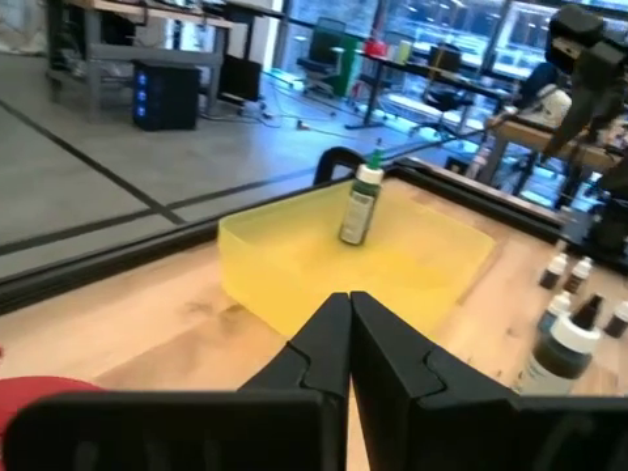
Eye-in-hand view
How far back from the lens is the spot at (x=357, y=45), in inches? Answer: 190.8 in.
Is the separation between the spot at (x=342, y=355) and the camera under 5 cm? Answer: No.
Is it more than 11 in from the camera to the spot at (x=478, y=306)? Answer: Yes.
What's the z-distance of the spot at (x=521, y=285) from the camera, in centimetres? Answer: 53.3 cm.
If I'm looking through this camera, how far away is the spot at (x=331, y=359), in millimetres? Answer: 69 mm.
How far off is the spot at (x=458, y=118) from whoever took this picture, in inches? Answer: 166.8 in.
